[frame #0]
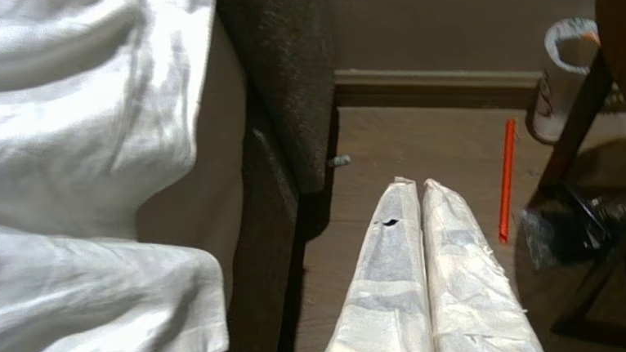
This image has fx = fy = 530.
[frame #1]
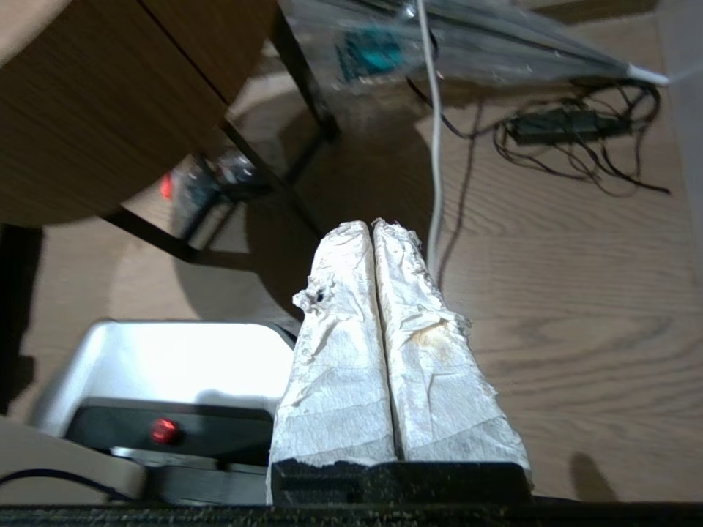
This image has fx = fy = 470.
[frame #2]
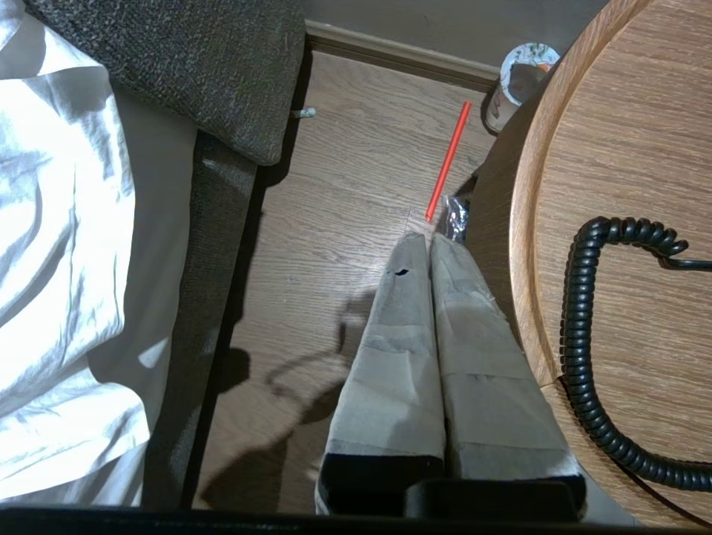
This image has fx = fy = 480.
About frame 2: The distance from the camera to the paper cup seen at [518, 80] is 70.6 centimeters.
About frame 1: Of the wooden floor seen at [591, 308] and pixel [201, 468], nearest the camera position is pixel [201, 468].
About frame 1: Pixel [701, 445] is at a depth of 61.4 centimeters.
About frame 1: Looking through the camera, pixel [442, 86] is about 83.5 centimeters away.
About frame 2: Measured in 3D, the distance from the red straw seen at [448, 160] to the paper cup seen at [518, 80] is 21.9 centimeters.
